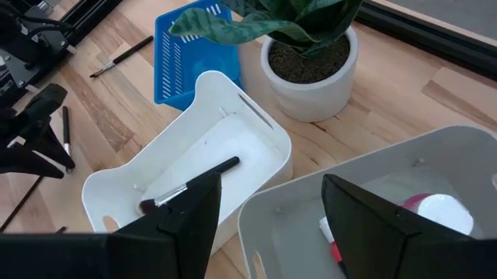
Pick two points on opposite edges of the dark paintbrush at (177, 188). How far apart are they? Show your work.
Real size ≈ 13.3 cm
Opposite edges: (140, 209), (237, 157)
Size in pixels = sqrt((237 - 140)^2 + (209 - 157)^2) = 110 px
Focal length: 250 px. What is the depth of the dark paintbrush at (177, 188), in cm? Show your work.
Distance = focal length * real size / size in pixels = 250 * 13.3 / 110 = 30.2 cm
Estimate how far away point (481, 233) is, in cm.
21.5
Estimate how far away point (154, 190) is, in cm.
32.4
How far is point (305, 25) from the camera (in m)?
0.192
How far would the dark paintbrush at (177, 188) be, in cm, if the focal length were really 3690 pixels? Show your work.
Distance = focal length * real size / size in pixels = 3690 * 13.3 / 110 = 446.2 cm
